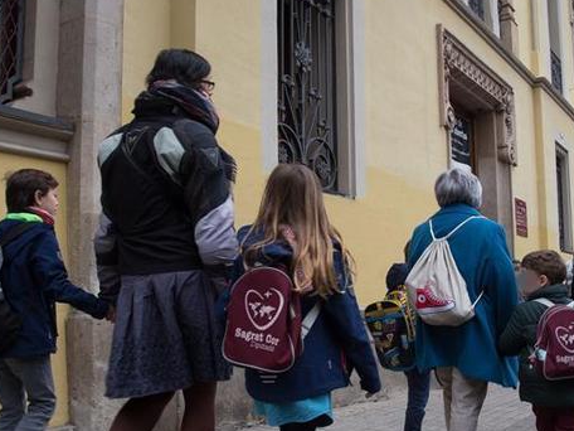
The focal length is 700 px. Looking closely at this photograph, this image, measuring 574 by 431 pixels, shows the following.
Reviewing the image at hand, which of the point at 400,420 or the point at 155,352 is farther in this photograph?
the point at 400,420

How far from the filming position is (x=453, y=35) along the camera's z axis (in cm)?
1097

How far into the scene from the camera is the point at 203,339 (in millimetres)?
3030

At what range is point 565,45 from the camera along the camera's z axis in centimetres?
1746

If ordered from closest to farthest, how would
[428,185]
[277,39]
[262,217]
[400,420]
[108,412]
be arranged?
[262,217], [108,412], [400,420], [277,39], [428,185]

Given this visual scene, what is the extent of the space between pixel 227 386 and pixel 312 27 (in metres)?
4.48

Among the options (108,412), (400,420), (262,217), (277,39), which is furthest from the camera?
(277,39)

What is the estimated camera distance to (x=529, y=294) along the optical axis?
3766 mm

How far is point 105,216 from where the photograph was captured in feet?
10.9

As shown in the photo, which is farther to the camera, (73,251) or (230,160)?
(73,251)

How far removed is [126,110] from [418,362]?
10.2ft

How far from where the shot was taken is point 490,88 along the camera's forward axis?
40.6 ft

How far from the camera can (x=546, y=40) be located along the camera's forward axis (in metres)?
15.9

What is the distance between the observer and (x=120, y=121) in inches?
220

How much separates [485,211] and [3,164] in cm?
982

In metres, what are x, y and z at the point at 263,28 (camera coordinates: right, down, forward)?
(-0.21, -1.79, 6.89)

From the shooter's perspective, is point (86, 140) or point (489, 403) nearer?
point (86, 140)

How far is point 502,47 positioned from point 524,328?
34.5 feet

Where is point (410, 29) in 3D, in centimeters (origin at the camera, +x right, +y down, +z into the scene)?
(174, -258, 975)

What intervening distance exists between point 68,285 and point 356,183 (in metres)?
5.11

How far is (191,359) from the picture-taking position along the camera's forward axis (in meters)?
3.03

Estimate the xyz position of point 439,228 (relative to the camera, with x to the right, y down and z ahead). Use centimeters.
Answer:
(90, 8, 404)

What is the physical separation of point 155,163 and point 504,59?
37.9 feet
